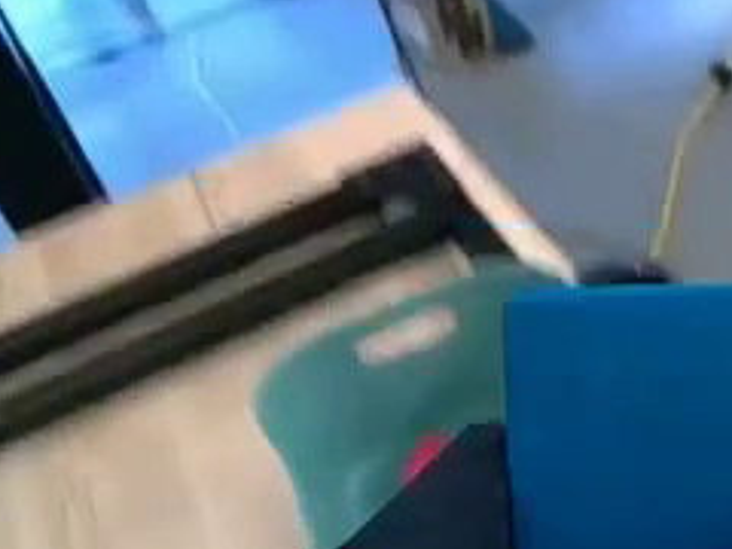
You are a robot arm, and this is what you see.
### The blue block at column 663, row 428 from pixel column 303, row 22, distance?
[A] 5.1 m
[B] 2.7 m
B

### Can you measure pixel column 699, row 452 to pixel column 108, row 483?
[A] 0.1 m
[B] 0.2 m
[C] 0.5 m
C

### please estimate depth for pixel column 303, row 22
[A] 2.7 m
[B] 5.0 m
[C] 9.5 m
A

### Pixel column 169, row 108 to pixel column 666, row 294, how far?
[A] 2.5 m
[B] 7.2 m
[C] 12.2 m
[D] 4.2 m
A

### Looking at this photo, is the blue block at column 663, row 428 or pixel column 642, row 4 farther from where the picture was taken?
[A] the blue block at column 663, row 428
[B] pixel column 642, row 4
B

### what depth is pixel column 169, row 108 at
[A] 1.6 m
[B] 2.5 m
[C] 3.9 m
B

